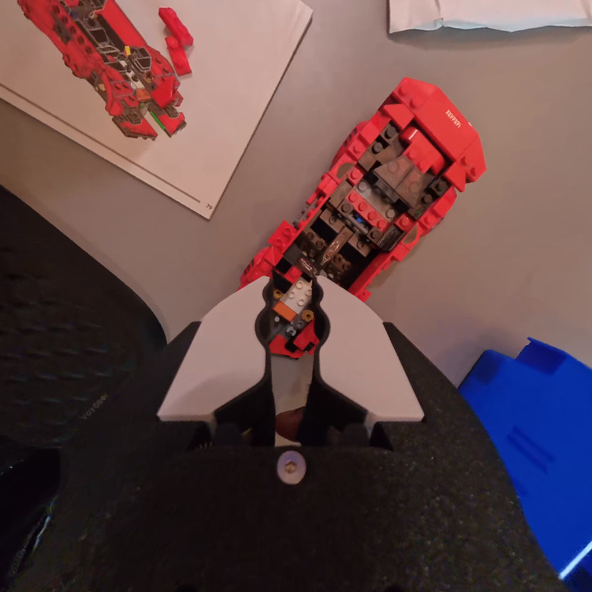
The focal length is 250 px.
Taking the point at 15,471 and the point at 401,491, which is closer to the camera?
the point at 401,491

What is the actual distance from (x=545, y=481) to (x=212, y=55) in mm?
284

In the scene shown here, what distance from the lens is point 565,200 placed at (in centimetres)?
17.3

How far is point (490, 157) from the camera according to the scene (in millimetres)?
163

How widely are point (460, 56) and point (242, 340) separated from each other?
206 mm

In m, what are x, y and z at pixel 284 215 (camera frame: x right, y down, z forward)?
(-0.007, -0.052, 0.161)

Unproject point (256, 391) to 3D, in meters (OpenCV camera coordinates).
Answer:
(-0.011, 0.027, 0.069)

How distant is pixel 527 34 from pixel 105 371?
0.327 m

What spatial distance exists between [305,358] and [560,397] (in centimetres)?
14.6

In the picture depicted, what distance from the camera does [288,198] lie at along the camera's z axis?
159mm

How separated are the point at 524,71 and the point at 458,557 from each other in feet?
0.791

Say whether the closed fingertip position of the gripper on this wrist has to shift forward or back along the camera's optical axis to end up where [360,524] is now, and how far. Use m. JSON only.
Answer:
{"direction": "back", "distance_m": 0.101}

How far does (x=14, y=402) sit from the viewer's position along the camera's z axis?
154 mm

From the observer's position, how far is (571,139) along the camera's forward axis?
0.538 feet

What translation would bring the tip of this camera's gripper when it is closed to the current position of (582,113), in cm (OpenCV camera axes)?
(18.8, -10.9, 1.7)

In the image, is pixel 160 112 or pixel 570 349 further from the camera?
pixel 570 349

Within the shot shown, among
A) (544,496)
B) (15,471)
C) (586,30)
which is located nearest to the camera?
(544,496)

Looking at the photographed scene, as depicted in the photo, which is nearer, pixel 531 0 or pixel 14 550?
pixel 531 0

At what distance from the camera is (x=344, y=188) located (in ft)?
0.470

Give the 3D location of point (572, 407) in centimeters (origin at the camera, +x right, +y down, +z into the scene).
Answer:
(14.3, 5.8, 12.9)

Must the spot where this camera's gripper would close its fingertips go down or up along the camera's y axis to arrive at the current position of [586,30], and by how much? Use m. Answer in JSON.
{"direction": "up", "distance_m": 0.151}

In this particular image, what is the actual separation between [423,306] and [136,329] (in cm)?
19.6

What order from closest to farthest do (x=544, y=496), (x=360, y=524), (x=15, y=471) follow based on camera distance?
(x=360, y=524) → (x=544, y=496) → (x=15, y=471)

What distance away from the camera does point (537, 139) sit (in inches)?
6.40

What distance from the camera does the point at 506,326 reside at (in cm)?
19.2

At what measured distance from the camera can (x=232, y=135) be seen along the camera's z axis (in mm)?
147

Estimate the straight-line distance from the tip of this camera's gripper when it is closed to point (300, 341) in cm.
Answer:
4.3
